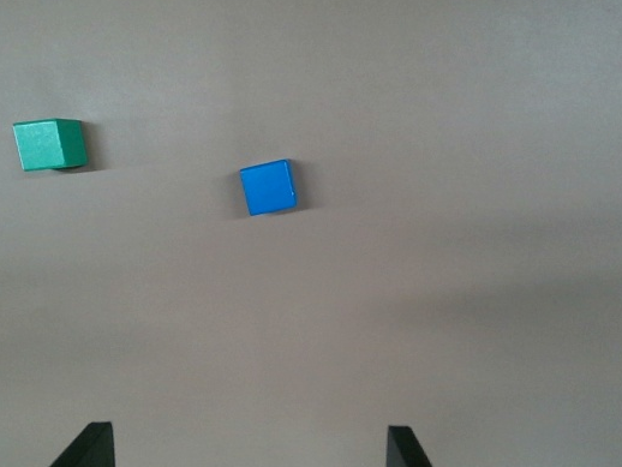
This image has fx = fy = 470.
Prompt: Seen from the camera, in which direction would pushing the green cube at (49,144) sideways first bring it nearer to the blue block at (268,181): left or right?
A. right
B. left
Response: A

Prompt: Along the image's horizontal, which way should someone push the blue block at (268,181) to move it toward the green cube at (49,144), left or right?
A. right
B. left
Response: B

